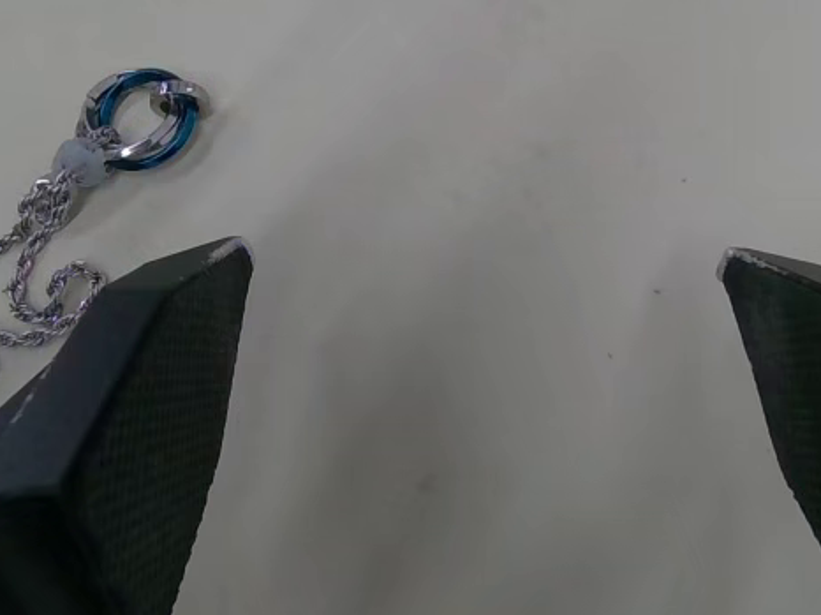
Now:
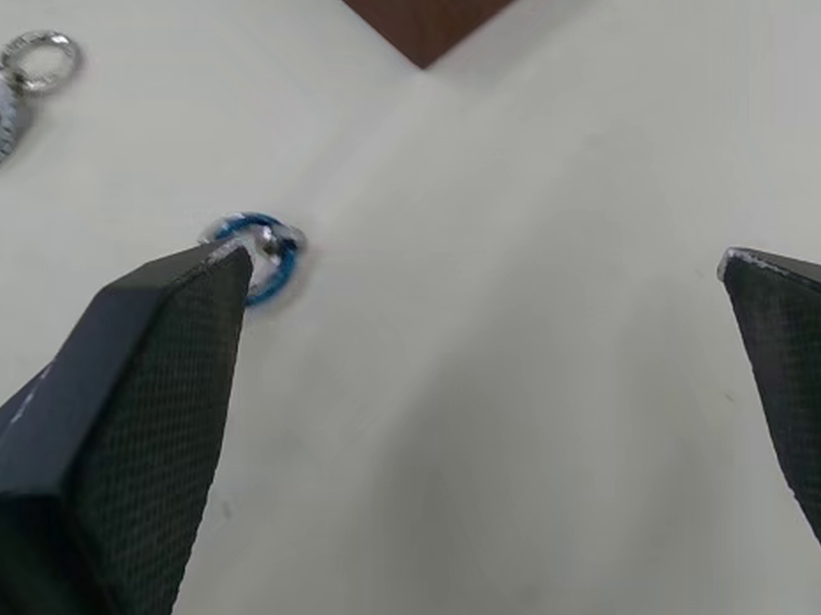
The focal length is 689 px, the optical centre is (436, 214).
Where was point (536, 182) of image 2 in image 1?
[472, 52]
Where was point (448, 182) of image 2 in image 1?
[374, 46]
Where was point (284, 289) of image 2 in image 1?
[182, 153]
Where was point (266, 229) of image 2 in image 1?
[164, 86]
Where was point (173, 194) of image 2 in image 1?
[61, 43]
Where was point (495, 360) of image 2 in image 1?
[411, 240]
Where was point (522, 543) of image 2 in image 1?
[422, 431]
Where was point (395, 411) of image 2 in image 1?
[296, 289]
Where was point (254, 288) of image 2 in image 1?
[150, 149]
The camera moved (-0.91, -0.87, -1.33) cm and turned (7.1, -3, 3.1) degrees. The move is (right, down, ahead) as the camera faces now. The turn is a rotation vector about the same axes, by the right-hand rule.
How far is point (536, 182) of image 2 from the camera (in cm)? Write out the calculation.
Match in image 1: (472, 52)
Lens distortion: small
Without the rotation = (472, 52) rotated by (-7.1, 3, -3.1) degrees = (501, 137)
Parallax in y = 137 - 182 = -45 px
Pixels from centre = 137 - 214 = -77 px
Depth = (focal length * move down - pixels from centre * move ahead) / parallax = (689 * (-0.87) - (-77) * (-1.33)) / (-45) = (-599.43 - 102.41) / (-45) = -701.84 / (-45) = 15.6 cm
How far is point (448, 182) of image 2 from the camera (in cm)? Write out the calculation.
Match in image 1: (374, 46)
Lens distortion: small
Without the rotation = (374, 46) rotated by (-7.1, 3, -3.1) degrees = (405, 137)
Parallax in y = 137 - 182 = -45 px
Pixels from centre = 137 - 214 = -77 px
Depth = (focal length * move down - pixels from centre * move ahead) / parallax = (689 * (-0.87) - (-77) * (-1.33)) / (-45) = (-599.43 - 102.41) / (-45) = -701.84 / (-45) = 15.6 cm
